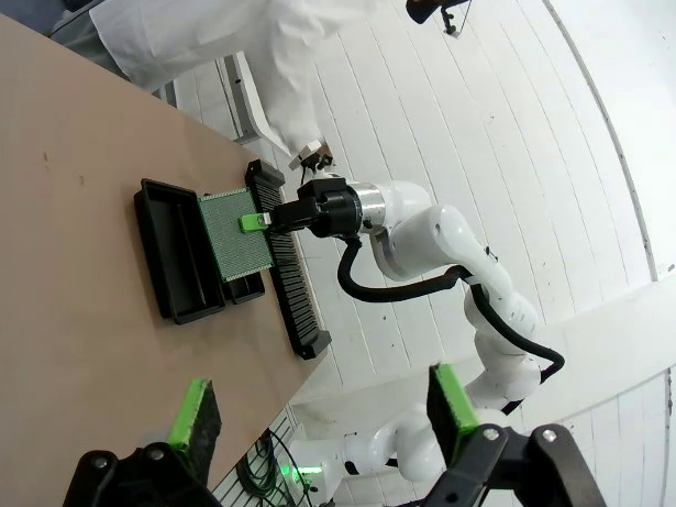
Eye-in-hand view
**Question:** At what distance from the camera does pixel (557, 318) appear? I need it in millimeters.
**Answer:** 1880 millimetres.

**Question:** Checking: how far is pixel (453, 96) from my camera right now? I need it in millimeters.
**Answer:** 2026 millimetres.

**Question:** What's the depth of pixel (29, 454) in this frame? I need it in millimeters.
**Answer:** 216 millimetres.

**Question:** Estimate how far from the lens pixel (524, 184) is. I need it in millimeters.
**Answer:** 1938 millimetres.

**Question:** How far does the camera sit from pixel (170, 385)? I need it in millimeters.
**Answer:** 438 millimetres.

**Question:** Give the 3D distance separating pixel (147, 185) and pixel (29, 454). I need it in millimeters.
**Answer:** 350 millimetres.

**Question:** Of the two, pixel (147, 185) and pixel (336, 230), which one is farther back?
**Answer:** Pixel (336, 230).

